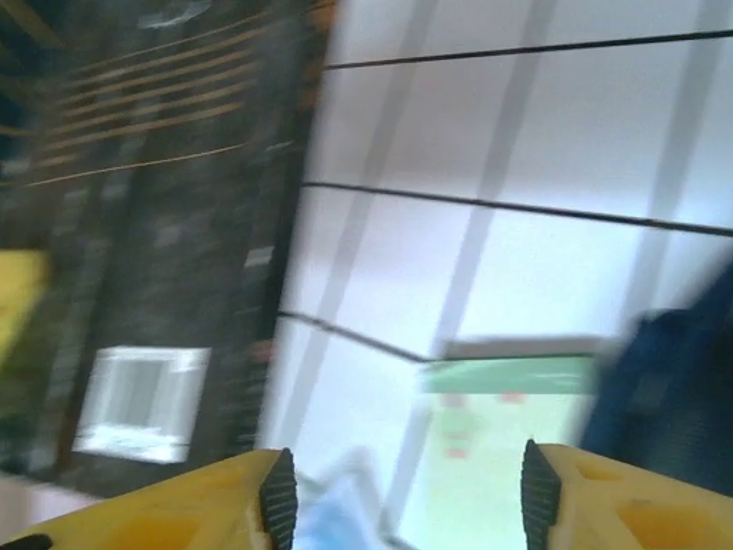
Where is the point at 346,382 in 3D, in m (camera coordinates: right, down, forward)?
(-0.013, 0.069, 0.369)

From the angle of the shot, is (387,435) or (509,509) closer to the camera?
(509,509)

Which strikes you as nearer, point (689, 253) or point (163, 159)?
point (163, 159)

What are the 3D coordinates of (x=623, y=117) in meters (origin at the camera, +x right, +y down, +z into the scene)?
(0.135, -0.083, 0.289)

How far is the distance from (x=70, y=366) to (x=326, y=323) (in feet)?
0.747

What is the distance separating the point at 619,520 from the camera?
2.54 inches

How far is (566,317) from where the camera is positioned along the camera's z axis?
0.283m

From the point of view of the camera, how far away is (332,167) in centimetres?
43.2

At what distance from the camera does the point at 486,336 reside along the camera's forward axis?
0.310m

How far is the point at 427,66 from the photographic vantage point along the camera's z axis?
1.286 ft

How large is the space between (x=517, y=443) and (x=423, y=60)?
0.270 meters

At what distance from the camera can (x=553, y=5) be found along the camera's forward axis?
33.5 cm

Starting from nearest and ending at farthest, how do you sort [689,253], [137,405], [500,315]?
[137,405]
[689,253]
[500,315]

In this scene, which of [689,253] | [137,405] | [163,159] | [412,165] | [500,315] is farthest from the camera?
[412,165]

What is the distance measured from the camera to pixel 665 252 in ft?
0.850

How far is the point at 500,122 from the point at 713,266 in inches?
5.92

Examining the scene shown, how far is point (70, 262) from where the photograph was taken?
193 millimetres

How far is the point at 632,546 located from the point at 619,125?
0.275m

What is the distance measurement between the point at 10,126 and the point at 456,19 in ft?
1.435

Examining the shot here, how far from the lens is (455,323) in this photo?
326 mm

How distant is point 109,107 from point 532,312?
0.218m

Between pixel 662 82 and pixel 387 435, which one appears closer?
pixel 662 82

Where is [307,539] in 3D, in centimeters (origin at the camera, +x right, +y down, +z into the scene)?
(-3.6, 16.5, 35.5)
